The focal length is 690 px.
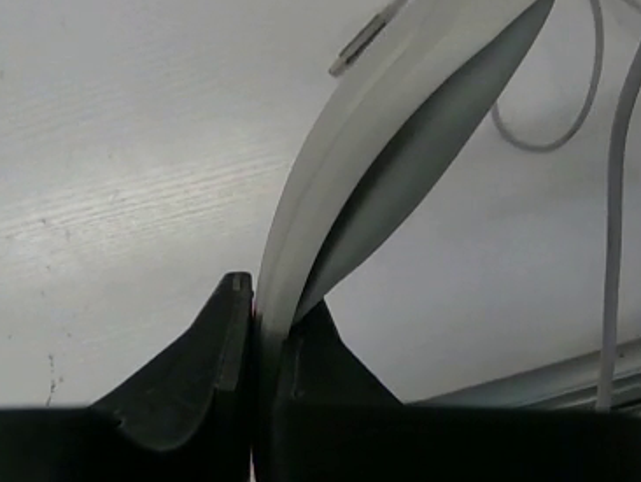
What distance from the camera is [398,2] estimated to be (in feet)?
1.405

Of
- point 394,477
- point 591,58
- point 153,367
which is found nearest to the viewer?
point 394,477

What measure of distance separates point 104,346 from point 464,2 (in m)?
0.388

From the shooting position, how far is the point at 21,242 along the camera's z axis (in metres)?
0.433

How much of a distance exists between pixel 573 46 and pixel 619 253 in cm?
13.3

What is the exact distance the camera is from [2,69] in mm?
428

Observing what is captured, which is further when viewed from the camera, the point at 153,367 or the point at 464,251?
the point at 464,251

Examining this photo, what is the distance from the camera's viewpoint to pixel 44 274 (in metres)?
0.434

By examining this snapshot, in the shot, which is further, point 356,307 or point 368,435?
point 356,307

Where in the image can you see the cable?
(613, 246)

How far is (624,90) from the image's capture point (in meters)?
0.433

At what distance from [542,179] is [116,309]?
28.1 cm

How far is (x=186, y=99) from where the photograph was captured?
430 mm

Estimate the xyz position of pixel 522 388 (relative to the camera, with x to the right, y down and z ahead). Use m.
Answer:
(0.128, 0.093, 0.442)

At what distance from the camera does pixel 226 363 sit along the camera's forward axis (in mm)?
95

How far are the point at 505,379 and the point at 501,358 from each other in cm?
1.4

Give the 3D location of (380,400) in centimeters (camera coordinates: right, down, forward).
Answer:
(0.7, 1.9, 8.2)

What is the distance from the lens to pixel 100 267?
0.434m
